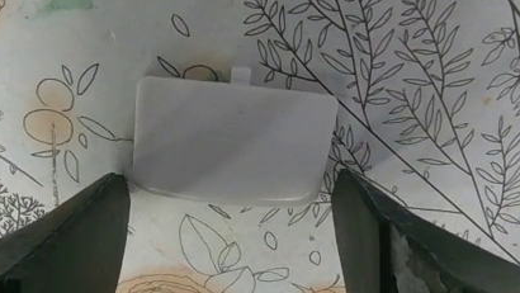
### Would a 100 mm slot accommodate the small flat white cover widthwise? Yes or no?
yes

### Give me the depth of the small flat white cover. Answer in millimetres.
135

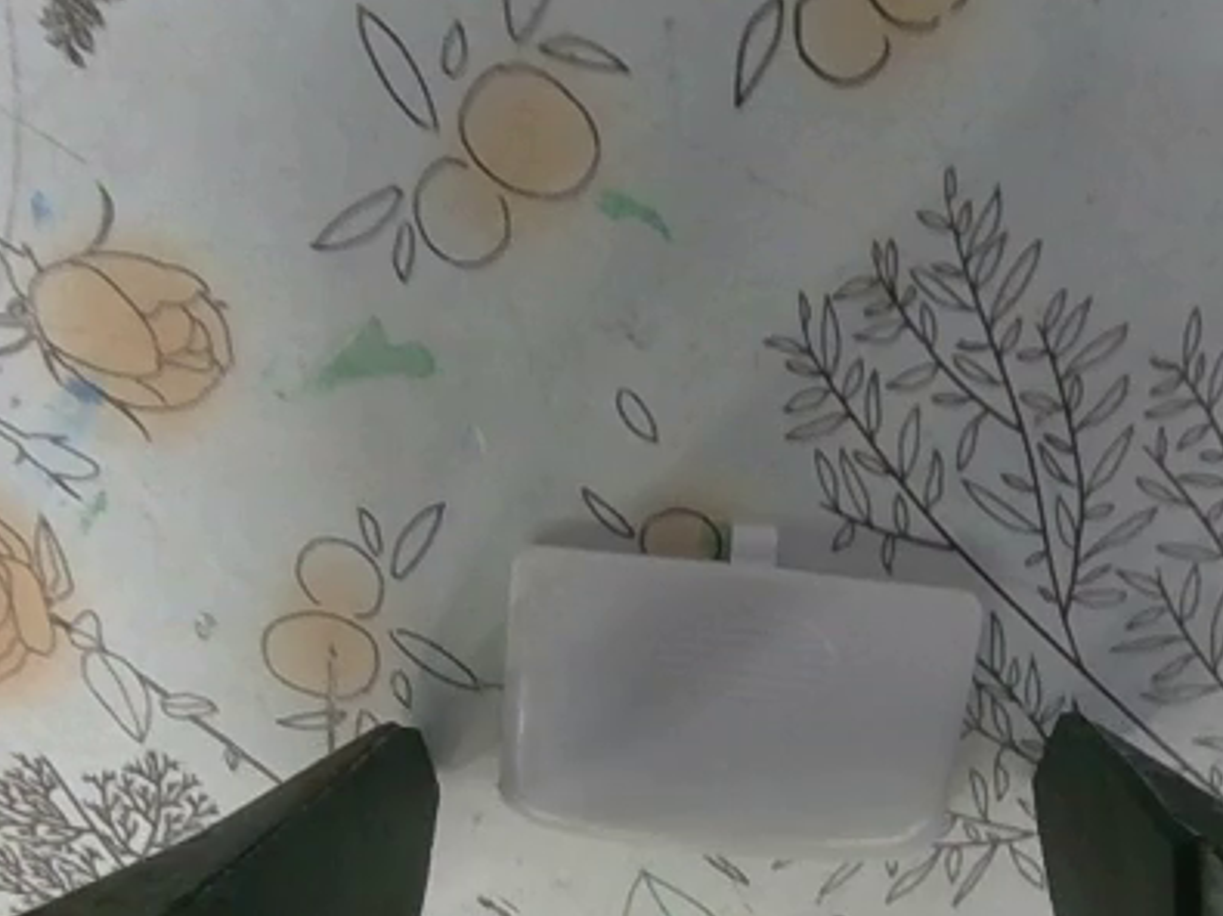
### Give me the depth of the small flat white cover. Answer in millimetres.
143

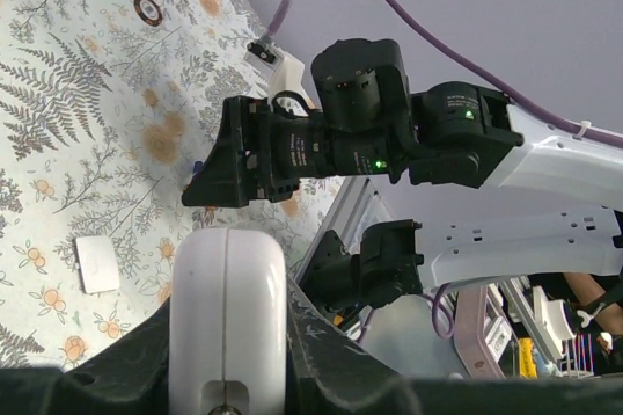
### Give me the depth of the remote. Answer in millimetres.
429

